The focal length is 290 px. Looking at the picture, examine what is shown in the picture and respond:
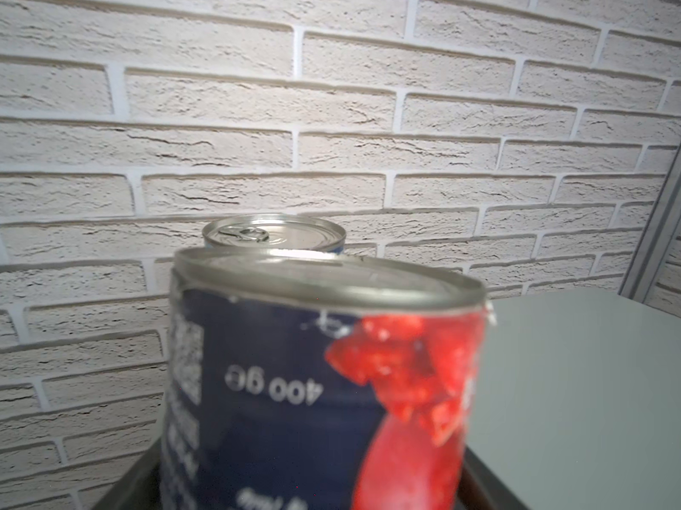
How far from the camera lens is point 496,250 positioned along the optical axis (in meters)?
0.530

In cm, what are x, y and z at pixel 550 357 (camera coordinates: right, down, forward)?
(18.3, 8.6, 27.6)

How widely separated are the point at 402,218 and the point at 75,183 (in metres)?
0.402

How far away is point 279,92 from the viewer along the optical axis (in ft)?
1.059

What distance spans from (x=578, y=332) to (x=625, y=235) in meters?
0.460

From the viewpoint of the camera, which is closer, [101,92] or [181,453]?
[181,453]

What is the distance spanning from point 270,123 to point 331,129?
7.6cm

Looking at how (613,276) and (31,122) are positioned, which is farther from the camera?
(613,276)

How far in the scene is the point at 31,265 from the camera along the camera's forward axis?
27.8 centimetres

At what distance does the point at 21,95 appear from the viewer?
0.782ft

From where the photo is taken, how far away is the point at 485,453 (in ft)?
0.586

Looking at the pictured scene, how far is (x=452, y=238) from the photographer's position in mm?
486

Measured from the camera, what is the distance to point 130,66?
0.264 m

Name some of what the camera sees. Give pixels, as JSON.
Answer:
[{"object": "tomato can", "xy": [316, 375]}]

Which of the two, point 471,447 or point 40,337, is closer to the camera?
point 471,447

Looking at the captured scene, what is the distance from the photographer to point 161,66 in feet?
0.898

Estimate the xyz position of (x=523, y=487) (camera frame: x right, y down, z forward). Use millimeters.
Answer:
(97, 117, 163)
